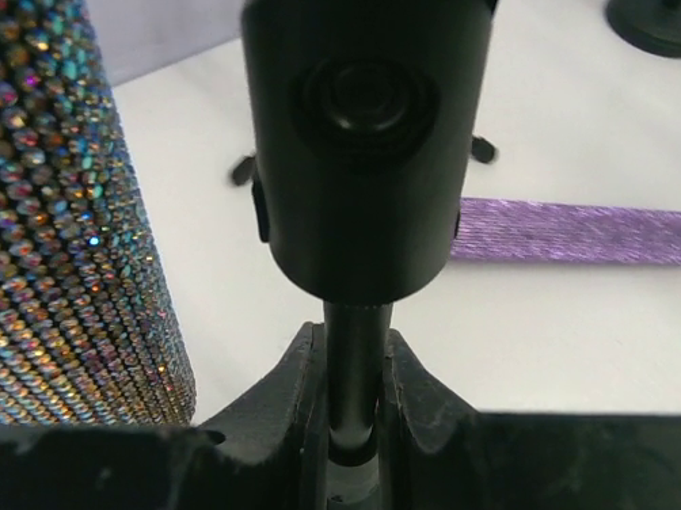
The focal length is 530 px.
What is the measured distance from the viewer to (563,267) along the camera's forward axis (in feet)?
1.17

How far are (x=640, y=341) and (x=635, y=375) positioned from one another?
0.082 ft

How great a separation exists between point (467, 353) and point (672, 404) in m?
0.13

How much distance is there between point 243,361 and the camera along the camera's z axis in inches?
12.34

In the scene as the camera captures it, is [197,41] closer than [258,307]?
No

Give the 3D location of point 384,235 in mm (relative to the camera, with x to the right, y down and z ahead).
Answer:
(5, -2, 66)

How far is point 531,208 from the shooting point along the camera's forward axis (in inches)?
13.23

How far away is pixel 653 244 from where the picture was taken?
0.34 meters

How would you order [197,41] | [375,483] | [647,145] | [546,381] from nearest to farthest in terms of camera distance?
[375,483], [546,381], [647,145], [197,41]

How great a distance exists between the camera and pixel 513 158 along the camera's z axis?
0.41 meters

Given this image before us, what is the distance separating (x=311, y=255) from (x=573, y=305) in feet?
1.02

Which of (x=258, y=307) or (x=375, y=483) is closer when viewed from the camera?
(x=375, y=483)

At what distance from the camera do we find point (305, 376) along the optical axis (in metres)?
0.10

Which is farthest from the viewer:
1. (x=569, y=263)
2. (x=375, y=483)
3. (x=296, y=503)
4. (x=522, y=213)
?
(x=569, y=263)

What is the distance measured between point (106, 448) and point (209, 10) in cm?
49.3

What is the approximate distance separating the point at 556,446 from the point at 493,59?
1.633 ft

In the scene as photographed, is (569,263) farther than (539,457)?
Yes

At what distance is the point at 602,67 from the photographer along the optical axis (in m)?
0.48

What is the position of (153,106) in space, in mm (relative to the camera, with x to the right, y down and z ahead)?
(-145, -116, 426)

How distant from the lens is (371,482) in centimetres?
12.8

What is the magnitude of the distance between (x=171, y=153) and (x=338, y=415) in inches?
12.98

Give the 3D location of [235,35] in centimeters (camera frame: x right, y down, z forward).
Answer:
(-9.5, -19.9, 49.4)

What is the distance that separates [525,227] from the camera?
330 millimetres
